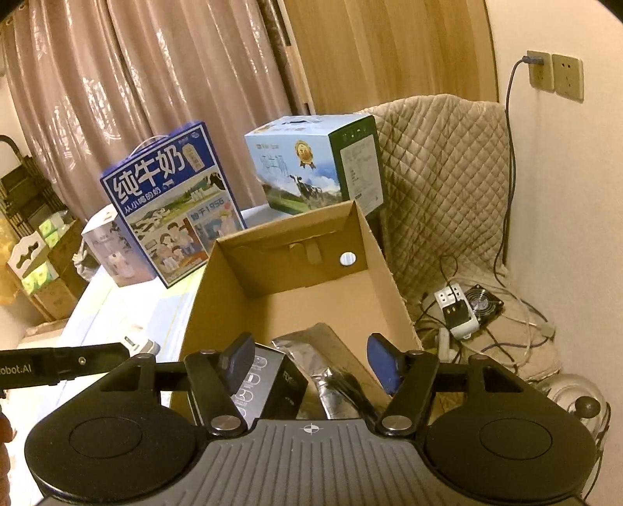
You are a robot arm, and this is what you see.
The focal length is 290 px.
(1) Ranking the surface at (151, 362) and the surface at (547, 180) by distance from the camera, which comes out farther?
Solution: The surface at (547, 180).
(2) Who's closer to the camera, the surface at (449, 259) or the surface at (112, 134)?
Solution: The surface at (449, 259).
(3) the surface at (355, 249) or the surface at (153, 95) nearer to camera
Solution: The surface at (355, 249).
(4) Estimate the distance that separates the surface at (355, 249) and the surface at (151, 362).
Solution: Approx. 38.7 centimeters.
